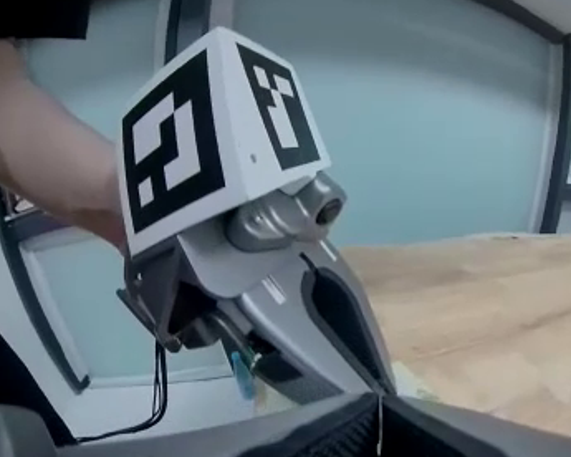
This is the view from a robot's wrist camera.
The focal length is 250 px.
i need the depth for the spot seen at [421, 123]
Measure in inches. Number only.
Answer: 35.2
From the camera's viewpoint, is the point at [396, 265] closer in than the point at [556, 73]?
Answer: Yes.
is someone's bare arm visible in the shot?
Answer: yes, a bare arm comes in from the left side.
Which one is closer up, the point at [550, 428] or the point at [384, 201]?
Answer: point at [550, 428]
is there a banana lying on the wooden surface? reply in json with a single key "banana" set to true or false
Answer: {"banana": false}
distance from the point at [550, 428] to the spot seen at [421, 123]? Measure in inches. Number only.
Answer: 41.7
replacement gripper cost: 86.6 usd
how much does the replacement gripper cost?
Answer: 86.6 usd
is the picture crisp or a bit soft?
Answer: it's a bit soft, with fine details looking smeared.
